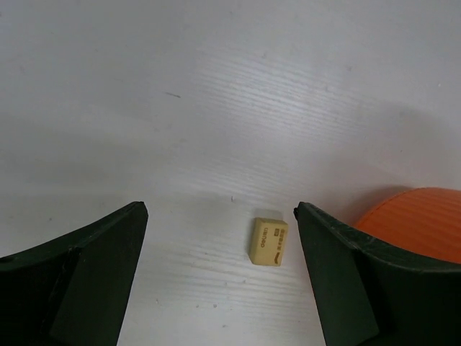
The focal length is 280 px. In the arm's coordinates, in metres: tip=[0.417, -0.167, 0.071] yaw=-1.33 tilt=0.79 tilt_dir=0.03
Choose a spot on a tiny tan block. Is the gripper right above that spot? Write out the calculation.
Tiny tan block: at (269, 232)
Spot straight below the gripper: (209, 192)
Offset right in the picture ≈ 0.040 m
Offset up in the picture ≈ -0.028 m
Picture right, in the arm's axes = (cos(yaw), sin(yaw)) = (cos(-1.33), sin(-1.33)) = (0.238, -0.971)
Picture up, in the arm's axes = (-sin(yaw), cos(yaw)) = (0.971, 0.238)
Move = offset right × picture right + offset up × picture up = 0.040 × (0.238, -0.971) + (-0.028) × (0.971, 0.238) = (-0.018, -0.046) m
Goal = tip + move = (0.417, -0.167) + (-0.018, -0.046) = (0.399, -0.213) m
Length of the move = √((-0.018)² + (-0.046)²) = 0.049 m
Lined up (within 0.02 m)? 0.049 ≥ 0.02, so no
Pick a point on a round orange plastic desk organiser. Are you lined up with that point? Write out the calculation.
Round orange plastic desk organiser: at (418, 220)
Spot straight below the gripper: (209, 192)
Offset right in the picture ≈ 0.116 m
Offset up in the picture ≈ -0.012 m
Picture right, in the arm's axes = (cos(yaw), sin(yaw)) = (cos(-1.33), sin(-1.33)) = (0.238, -0.971)
Picture up, in the arm's axes = (-sin(yaw), cos(yaw)) = (0.971, 0.238)
Move = offset right × picture right + offset up × picture up = 0.116 × (0.238, -0.971) + (-0.012) × (0.971, 0.238) = (0.016, -0.115) m
Goal = tip + move = (0.417, -0.167) + (0.016, -0.115) = (0.433, -0.282) m
Length of the move = √(0.016² + (-0.115)²) = 0.116 m
Lined up (within 0.02 m)? 0.116 ≥ 0.02, so no
